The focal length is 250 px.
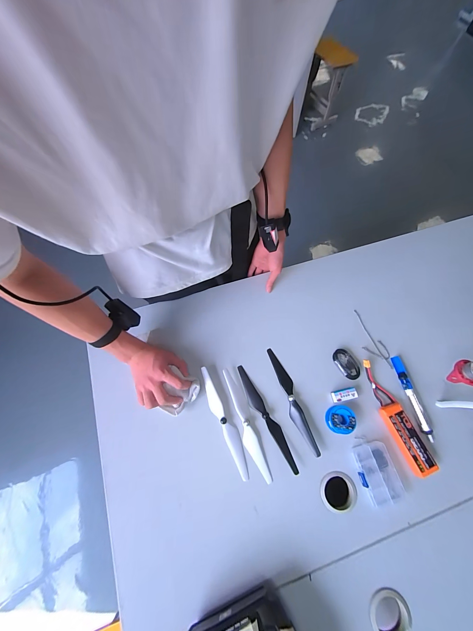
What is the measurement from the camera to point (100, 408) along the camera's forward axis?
0.546 m

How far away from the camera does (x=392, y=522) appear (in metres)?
0.475

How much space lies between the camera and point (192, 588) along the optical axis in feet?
1.434

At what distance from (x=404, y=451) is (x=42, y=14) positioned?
72.7 centimetres

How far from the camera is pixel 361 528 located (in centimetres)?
46.8

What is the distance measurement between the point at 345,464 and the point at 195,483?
0.311 metres

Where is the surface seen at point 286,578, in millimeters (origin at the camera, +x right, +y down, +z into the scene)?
(86, 451, 433)

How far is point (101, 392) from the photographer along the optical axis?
56.0 centimetres

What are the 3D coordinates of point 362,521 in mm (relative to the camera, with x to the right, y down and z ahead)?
(236, 385, 473)

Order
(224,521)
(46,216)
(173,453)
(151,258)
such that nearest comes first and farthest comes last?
(46,216) → (151,258) → (224,521) → (173,453)

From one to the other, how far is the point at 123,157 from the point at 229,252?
1.104 ft

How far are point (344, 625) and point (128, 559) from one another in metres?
0.378

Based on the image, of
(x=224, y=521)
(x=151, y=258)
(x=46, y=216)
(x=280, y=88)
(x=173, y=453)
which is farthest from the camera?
(x=173, y=453)

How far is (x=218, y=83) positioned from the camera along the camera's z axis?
8.52 inches

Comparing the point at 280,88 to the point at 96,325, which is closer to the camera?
the point at 280,88

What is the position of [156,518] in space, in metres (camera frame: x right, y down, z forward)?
(-0.152, 0.387, 0.483)

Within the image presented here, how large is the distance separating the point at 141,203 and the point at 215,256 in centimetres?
24.0

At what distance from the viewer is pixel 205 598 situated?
430mm

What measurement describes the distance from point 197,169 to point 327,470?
0.576 meters

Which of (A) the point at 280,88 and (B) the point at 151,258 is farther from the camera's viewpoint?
(B) the point at 151,258

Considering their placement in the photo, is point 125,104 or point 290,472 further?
point 290,472

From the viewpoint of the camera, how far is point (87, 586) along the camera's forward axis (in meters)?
1.544

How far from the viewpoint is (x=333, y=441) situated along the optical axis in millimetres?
541
